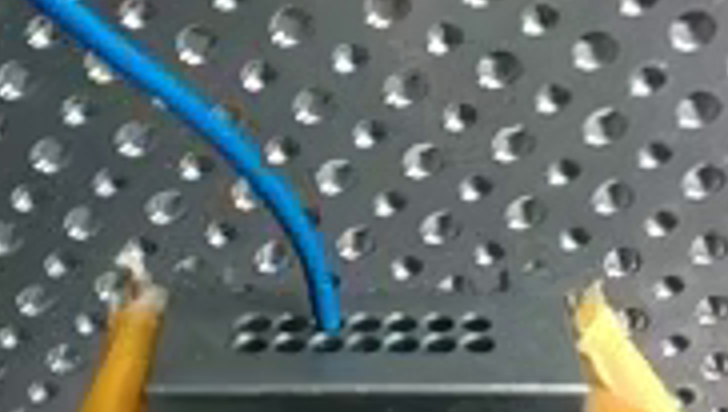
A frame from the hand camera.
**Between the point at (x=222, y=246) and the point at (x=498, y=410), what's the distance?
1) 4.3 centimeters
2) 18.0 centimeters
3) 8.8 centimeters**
2)

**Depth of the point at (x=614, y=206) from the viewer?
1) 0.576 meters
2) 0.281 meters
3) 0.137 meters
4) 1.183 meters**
2)

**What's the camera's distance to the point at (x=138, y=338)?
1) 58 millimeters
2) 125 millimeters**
2)

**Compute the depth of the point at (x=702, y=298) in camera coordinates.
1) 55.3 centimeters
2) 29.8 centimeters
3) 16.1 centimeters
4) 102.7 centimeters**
2)

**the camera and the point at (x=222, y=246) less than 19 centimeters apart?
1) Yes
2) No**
2)

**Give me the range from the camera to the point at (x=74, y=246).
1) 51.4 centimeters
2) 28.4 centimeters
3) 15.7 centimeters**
2)

